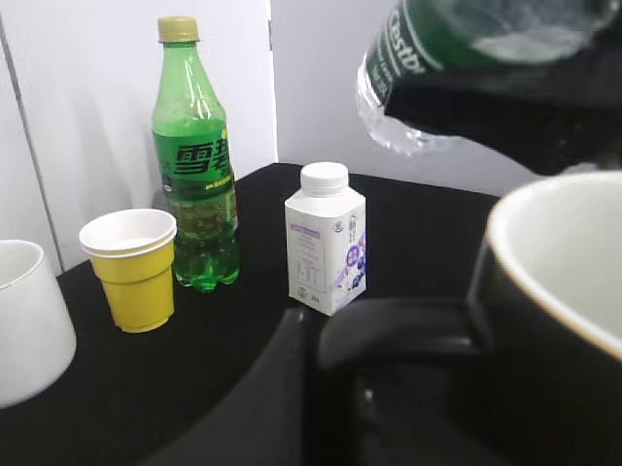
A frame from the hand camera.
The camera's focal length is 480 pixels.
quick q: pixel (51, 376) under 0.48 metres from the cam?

yes

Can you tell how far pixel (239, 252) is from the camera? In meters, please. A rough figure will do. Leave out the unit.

0.48

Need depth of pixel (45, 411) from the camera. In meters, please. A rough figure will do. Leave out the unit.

0.32

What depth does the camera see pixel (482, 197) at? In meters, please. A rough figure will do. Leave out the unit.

0.65

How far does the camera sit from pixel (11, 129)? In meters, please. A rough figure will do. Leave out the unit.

0.42

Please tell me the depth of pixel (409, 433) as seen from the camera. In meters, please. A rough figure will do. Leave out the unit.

0.07

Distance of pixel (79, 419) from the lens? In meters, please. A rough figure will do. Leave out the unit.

0.31

